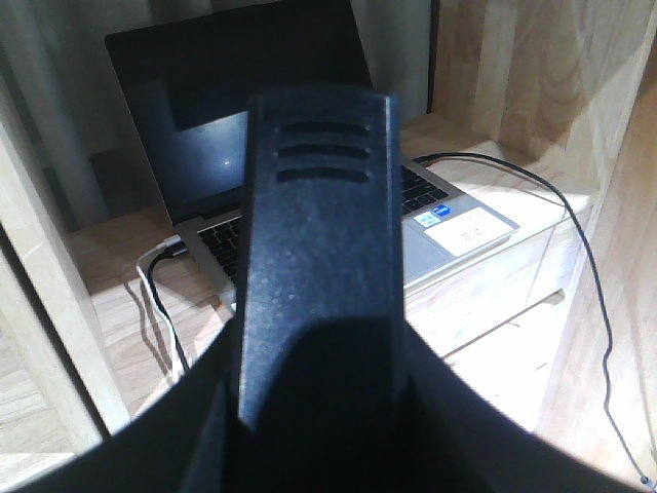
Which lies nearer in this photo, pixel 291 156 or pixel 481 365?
pixel 291 156

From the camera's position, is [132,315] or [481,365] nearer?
[132,315]

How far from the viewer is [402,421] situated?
92 millimetres

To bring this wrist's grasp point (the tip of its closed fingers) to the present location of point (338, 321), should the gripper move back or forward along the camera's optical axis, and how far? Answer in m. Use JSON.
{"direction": "back", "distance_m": 0.026}

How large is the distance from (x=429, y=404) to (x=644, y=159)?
61.7 cm

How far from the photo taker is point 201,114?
0.586 metres

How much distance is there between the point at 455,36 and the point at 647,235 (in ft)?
1.192

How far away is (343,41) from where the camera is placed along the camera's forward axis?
65.9 cm

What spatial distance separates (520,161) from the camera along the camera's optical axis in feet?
2.217

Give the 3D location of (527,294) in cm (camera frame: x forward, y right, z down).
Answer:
(63.9, 26.4, 8.8)

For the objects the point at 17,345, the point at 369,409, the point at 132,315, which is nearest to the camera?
the point at 369,409

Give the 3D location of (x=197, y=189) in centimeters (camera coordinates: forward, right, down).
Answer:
(59.3, -14.0, -4.0)

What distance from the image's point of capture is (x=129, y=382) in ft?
1.389

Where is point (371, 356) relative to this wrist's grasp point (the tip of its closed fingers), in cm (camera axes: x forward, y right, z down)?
(-2.8, 1.0, -0.6)

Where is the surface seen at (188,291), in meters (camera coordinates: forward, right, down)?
(0.510, -0.129, 0.068)

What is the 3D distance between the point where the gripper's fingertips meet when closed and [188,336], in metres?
0.369

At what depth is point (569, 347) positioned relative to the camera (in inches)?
30.43

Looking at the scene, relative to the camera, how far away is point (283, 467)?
8.8 centimetres

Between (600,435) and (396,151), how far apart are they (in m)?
0.890

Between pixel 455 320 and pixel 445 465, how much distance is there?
517 mm

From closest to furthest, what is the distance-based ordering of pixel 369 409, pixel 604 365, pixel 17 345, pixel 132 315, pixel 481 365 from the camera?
pixel 369 409
pixel 17 345
pixel 132 315
pixel 481 365
pixel 604 365

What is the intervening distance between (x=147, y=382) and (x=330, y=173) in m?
0.381

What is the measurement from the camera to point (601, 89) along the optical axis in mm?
565

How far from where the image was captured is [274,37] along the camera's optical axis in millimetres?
618

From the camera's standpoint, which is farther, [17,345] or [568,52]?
[568,52]

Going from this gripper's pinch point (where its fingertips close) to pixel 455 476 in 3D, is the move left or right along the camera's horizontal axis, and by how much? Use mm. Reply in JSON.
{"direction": "right", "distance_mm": 20}

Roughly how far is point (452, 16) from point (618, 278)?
0.422m
